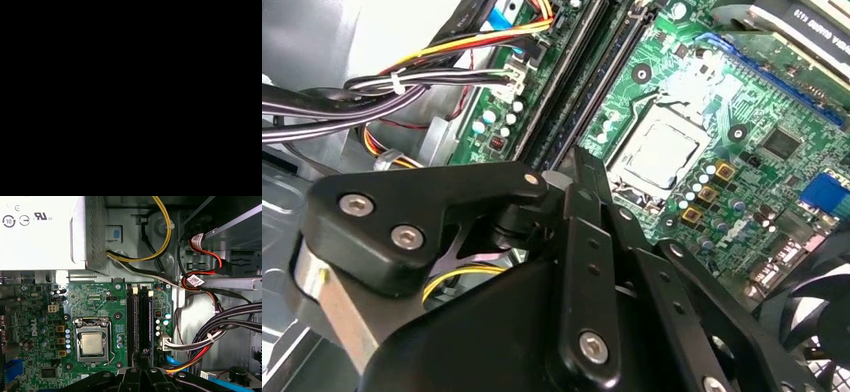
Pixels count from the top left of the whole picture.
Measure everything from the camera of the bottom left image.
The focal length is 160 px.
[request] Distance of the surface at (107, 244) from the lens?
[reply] Roughly 21.8 cm from the viewpoint.
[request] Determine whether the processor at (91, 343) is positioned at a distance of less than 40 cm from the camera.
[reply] Yes.
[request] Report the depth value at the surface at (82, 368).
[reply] I'd say 24.3 cm.
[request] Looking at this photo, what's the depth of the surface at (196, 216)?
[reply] Its depth is about 19.9 cm.
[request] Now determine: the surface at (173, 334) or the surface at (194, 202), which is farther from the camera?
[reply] Probably the surface at (173, 334).
